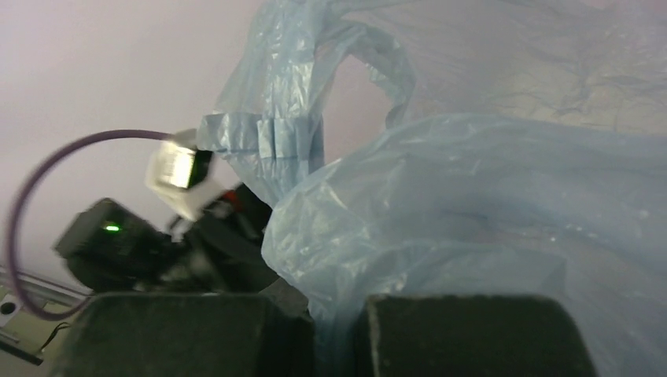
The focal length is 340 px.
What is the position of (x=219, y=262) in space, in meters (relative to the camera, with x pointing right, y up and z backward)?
(-0.083, -0.049, -0.238)

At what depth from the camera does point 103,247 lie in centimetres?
26.0

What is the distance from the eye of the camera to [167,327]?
3.1cm

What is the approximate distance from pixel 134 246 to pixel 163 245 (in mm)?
23

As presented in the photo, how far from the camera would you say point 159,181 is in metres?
0.252

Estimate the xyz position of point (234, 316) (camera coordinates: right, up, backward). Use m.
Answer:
(-0.010, -0.012, -0.032)

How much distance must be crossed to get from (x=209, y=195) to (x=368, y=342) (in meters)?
0.259

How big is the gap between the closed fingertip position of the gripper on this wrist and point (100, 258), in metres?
0.216

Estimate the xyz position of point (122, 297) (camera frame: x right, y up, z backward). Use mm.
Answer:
(-21, -11, -34)

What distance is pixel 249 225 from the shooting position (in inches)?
11.59

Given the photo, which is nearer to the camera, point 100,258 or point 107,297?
point 107,297

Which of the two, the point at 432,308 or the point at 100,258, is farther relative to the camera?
the point at 100,258

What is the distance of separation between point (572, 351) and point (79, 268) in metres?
0.319

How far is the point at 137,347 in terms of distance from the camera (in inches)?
1.19

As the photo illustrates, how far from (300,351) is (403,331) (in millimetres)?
25

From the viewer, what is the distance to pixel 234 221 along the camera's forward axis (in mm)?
293

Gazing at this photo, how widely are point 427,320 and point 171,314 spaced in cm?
2.4

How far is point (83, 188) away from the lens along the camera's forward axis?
0.605 m

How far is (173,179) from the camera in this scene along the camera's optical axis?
0.819ft

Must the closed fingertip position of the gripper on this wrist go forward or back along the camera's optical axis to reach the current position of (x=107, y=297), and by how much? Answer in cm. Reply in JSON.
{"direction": "back", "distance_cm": 11.5}

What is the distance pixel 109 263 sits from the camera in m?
0.264

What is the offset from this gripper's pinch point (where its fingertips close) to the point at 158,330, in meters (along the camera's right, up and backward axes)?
(-0.016, 0.005, 0.118)
